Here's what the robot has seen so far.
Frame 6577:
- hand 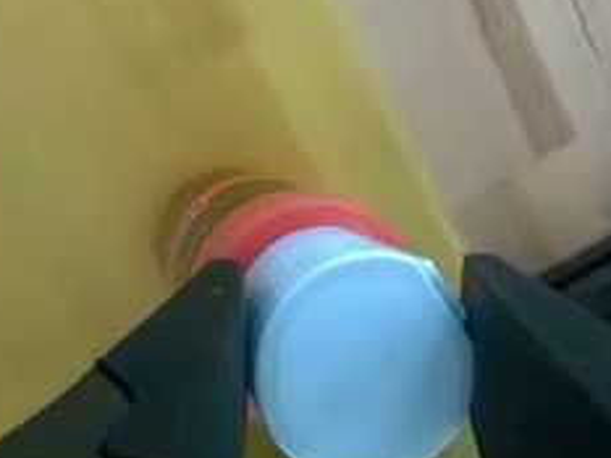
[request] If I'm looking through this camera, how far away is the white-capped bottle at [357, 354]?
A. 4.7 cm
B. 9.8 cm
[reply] B.
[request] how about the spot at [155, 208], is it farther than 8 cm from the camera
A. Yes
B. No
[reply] A.
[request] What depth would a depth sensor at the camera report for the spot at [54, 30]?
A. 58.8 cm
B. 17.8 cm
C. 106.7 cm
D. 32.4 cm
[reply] B.
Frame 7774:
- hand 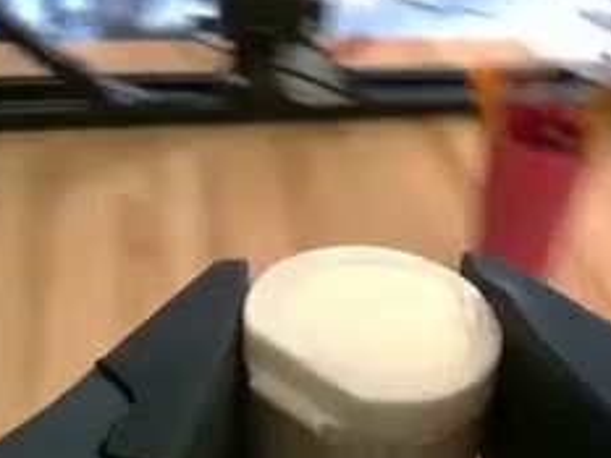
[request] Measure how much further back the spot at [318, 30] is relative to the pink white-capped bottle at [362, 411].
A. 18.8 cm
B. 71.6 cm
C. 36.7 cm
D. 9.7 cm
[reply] B.
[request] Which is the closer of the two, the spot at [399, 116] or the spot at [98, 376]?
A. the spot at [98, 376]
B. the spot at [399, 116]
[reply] A.
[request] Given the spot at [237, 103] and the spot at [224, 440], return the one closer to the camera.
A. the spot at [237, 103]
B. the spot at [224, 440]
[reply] B.
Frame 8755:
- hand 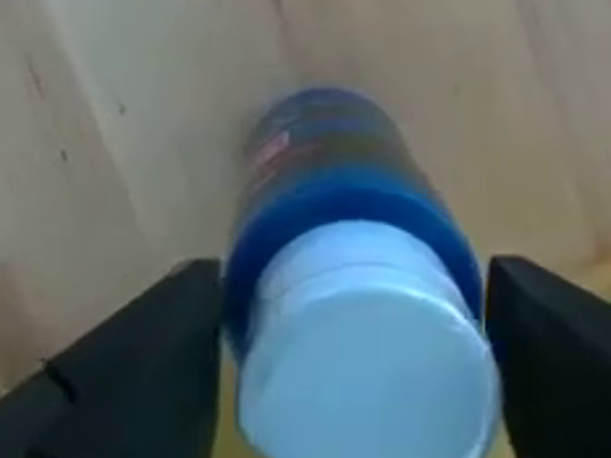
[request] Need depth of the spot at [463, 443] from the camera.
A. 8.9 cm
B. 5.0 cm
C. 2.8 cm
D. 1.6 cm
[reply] A.
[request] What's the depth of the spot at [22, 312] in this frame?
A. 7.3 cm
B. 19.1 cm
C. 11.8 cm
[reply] B.
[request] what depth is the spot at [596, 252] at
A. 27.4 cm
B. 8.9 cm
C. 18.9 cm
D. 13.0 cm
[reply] C.
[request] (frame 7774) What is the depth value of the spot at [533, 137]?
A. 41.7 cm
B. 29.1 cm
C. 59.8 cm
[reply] C.
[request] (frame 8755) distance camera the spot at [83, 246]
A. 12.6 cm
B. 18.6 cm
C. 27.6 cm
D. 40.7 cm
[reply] B.
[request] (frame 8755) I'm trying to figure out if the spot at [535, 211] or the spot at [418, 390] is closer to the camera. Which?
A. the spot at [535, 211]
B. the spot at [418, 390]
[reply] B.
